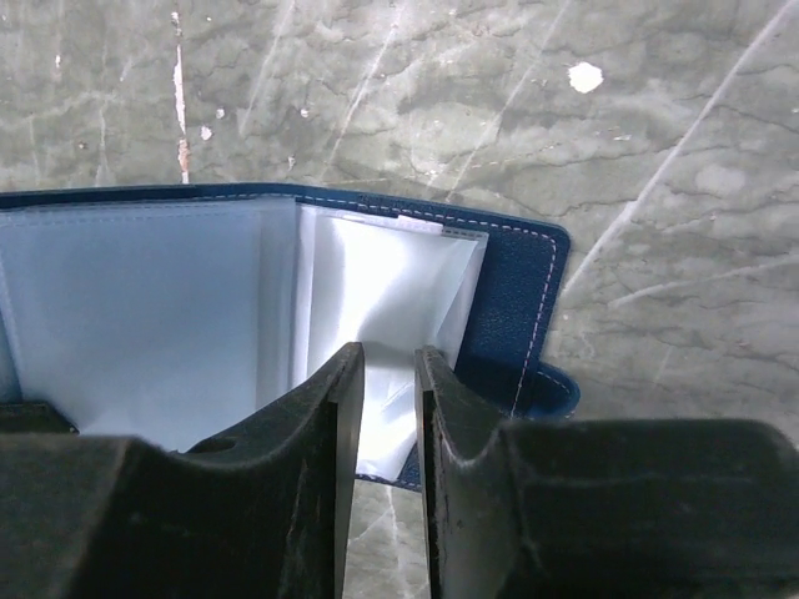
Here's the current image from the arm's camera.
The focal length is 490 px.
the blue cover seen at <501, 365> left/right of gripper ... Right.
